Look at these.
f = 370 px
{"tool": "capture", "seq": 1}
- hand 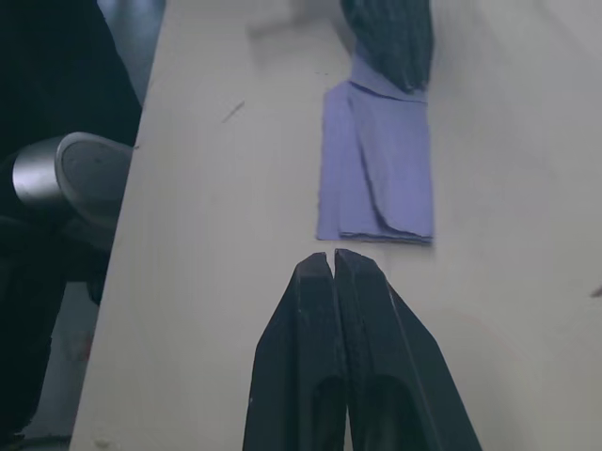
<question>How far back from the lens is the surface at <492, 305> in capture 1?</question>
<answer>0.118 m</answer>
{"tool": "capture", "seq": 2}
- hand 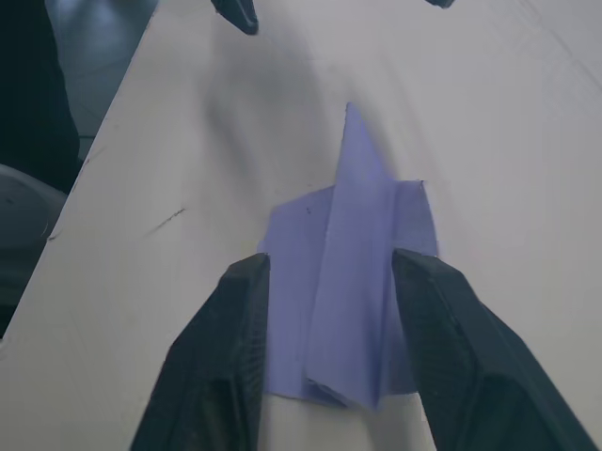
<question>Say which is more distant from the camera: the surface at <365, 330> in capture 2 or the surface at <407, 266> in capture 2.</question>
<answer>the surface at <365, 330> in capture 2</answer>
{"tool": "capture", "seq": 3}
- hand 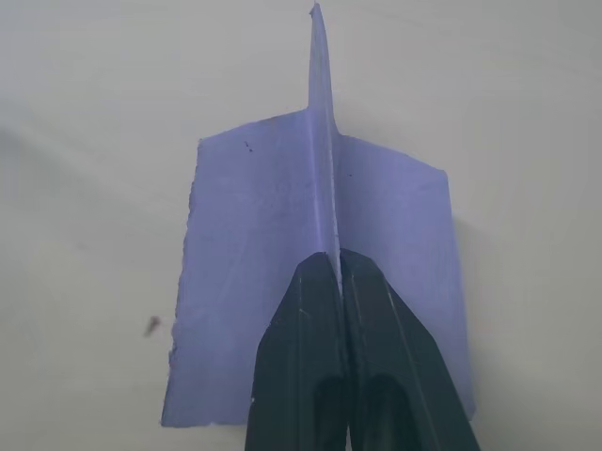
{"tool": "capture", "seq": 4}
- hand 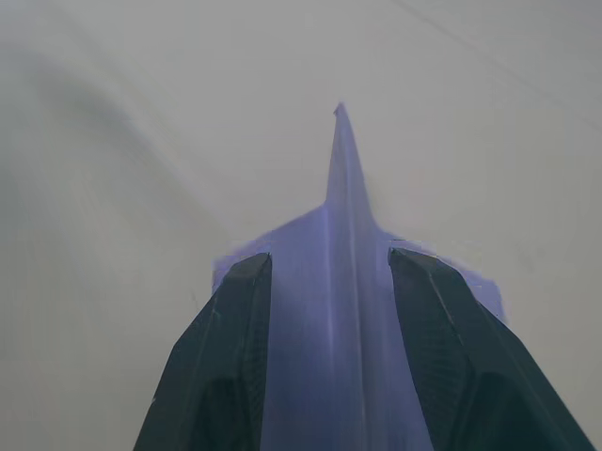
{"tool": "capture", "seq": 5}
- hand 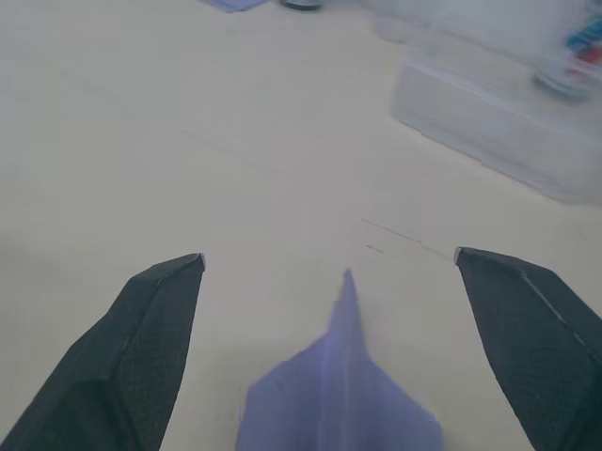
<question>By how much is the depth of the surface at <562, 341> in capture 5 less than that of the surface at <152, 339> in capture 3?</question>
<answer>0.041 m</answer>
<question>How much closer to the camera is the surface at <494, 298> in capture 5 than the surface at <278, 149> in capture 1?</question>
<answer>0.067 m</answer>
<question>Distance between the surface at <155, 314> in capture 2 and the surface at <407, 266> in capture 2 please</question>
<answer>0.090 m</answer>
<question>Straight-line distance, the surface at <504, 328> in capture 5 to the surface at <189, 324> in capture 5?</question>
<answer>0.075 m</answer>
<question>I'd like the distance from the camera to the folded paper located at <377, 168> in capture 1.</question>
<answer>0.145 m</answer>
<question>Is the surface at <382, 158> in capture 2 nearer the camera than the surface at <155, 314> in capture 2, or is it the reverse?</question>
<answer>the surface at <155, 314> in capture 2</answer>
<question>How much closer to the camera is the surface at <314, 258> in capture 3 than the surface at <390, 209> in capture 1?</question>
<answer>0.052 m</answer>
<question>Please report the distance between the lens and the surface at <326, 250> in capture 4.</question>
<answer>0.128 m</answer>
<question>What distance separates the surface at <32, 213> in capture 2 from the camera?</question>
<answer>0.278 m</answer>
